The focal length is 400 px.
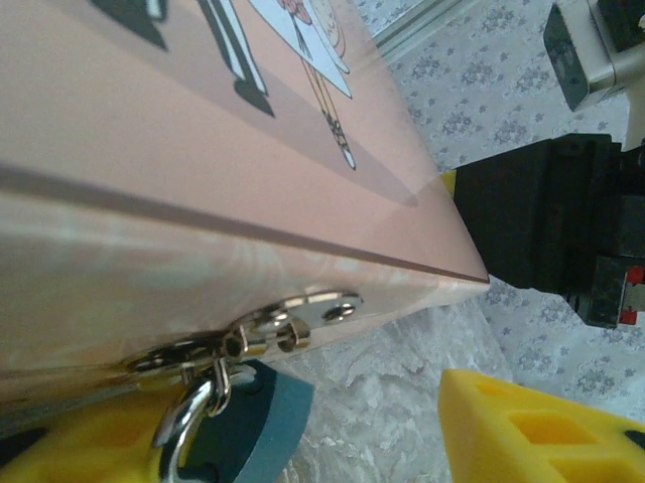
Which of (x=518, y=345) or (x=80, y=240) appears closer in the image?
(x=80, y=240)

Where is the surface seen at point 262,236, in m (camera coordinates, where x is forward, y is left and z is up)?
(0.049, 0.008, 0.001)

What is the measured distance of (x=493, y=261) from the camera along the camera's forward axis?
0.531 ft

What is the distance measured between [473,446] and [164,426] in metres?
0.05

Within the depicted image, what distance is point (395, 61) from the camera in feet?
2.34

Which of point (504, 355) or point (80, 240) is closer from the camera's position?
point (80, 240)

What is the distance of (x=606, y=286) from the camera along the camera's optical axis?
127 mm

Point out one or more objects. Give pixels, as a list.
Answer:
- small dark teal padlock (257,417)

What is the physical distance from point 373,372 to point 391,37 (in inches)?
25.06

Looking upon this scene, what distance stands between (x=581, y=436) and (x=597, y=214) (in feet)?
0.34

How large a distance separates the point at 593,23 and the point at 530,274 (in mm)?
98

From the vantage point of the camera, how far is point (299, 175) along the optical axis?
63 mm

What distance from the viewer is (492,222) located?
0.16 m

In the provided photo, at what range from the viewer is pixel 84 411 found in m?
0.07

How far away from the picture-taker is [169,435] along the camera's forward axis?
62 mm

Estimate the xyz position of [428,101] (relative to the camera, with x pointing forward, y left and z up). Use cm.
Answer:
(69.2, -17.8, 24.8)

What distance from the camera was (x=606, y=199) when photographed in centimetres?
13.5

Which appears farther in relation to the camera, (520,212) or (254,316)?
(520,212)
